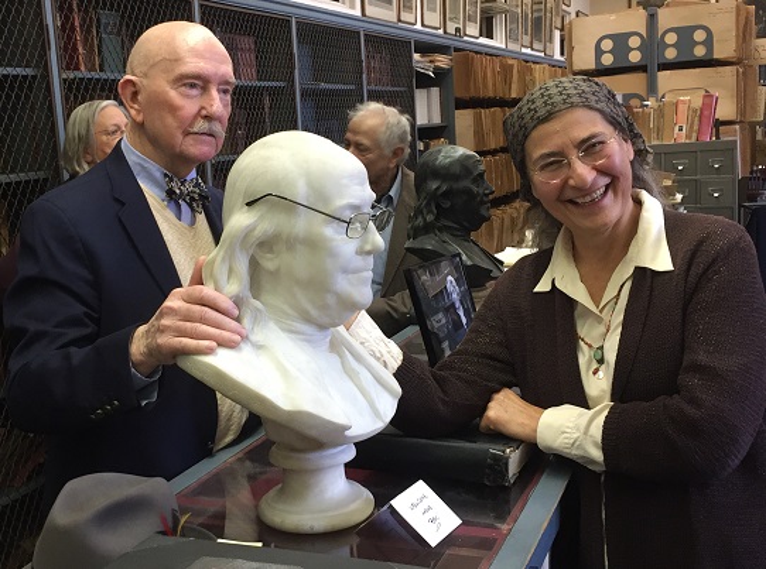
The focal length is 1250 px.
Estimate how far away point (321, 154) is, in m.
1.805
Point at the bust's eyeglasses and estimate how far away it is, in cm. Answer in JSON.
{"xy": [351, 223], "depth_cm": 181.9}
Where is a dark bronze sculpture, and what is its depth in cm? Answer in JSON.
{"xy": [452, 212], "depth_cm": 296.6}
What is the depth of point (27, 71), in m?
3.345
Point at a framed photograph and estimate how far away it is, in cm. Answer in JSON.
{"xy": [440, 304], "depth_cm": 245.3}
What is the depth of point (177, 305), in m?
1.811
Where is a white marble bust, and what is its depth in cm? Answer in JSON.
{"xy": [297, 295], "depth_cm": 184.7}
